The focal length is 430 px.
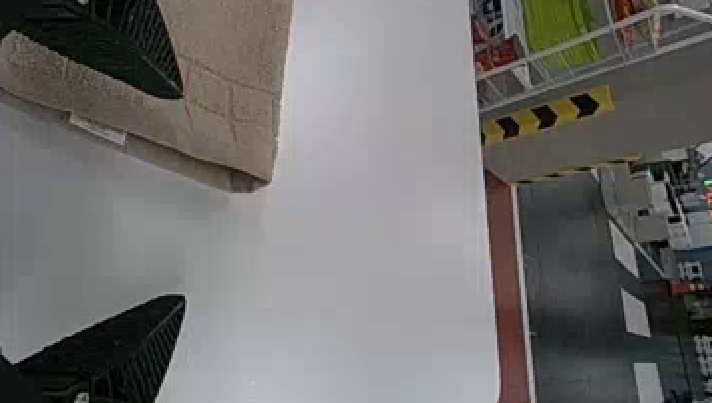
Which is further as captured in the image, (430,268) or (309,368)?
(430,268)

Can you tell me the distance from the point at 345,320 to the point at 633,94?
2173mm

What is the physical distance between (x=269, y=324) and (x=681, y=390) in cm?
1092.5

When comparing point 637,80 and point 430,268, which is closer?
point 430,268

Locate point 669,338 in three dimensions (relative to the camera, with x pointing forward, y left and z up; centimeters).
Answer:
(854.7, -617.0, -270.6)

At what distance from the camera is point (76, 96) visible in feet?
0.66

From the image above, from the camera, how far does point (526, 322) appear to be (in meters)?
2.96

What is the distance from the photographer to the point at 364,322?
0.36 metres

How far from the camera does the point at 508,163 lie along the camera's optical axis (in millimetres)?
2720

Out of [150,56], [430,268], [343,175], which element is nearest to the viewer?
[150,56]

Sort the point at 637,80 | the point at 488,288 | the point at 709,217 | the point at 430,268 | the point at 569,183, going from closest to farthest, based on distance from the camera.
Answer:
the point at 430,268, the point at 488,288, the point at 637,80, the point at 569,183, the point at 709,217

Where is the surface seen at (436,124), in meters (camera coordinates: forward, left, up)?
(0.535, -0.100, 0.096)

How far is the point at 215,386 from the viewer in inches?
10.00

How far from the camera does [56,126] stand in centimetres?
21.2

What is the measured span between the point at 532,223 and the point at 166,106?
3619 millimetres

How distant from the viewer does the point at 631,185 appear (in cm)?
641.4

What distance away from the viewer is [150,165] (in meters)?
0.24

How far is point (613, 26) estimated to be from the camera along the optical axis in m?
1.38

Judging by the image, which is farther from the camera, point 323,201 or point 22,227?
point 323,201

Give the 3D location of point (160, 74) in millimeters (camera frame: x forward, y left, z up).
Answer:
(170, 78, 51)

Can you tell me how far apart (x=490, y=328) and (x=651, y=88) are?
1948mm

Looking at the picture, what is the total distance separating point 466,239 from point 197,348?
365 mm

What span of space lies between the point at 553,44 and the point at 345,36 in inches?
54.63
